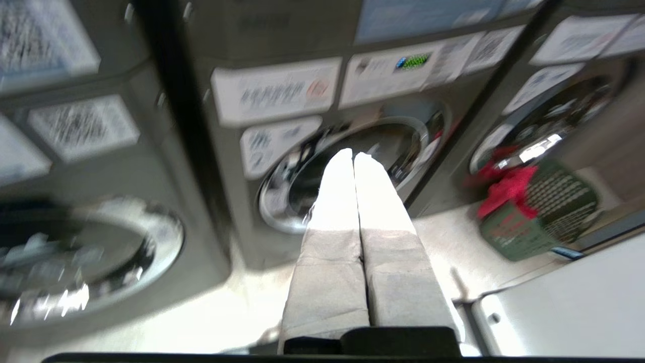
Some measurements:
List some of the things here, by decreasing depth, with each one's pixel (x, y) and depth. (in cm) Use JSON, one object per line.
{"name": "green laundry basket", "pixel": [563, 201], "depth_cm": 145.1}
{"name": "red cloth", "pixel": [512, 187], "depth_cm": 126.7}
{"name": "gray washing machine", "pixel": [565, 82], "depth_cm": 87.7}
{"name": "gray washing machine", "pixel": [106, 221], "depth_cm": 63.6}
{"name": "gray washing machine", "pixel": [286, 85], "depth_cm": 51.7}

